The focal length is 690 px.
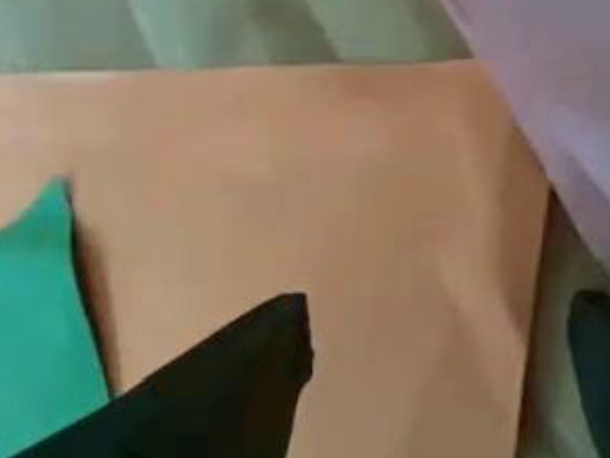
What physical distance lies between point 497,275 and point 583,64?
40 millimetres

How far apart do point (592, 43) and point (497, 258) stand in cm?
4.1

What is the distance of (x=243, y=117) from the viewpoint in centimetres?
16.1

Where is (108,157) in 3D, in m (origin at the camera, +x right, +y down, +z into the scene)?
(-0.052, -0.019, 0.189)

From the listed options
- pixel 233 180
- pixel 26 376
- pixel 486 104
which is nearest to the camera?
pixel 486 104

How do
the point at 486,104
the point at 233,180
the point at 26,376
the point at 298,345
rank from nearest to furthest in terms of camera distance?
the point at 298,345, the point at 486,104, the point at 233,180, the point at 26,376

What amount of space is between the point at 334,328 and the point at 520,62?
6.3cm

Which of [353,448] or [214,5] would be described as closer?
[353,448]

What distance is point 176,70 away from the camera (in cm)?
17.8

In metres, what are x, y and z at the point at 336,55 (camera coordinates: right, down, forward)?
(0.007, -0.037, 0.147)

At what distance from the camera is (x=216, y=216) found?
0.531ft

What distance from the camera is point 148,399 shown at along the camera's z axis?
2.82 inches

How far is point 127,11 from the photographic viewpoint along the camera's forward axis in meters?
0.19

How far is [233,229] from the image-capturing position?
0.16 m

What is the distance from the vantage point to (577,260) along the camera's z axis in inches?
4.38

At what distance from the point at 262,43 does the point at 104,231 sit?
6.6 cm

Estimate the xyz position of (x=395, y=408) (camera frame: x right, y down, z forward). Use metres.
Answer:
(0.017, 0.034, 0.128)

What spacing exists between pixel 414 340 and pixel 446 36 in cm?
5.9

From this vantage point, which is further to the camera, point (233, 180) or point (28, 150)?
point (28, 150)

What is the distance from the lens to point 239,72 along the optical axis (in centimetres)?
16.4

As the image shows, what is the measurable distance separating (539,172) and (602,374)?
4.0 centimetres

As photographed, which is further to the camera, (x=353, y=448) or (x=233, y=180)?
(x=233, y=180)

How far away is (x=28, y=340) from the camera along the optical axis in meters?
0.19
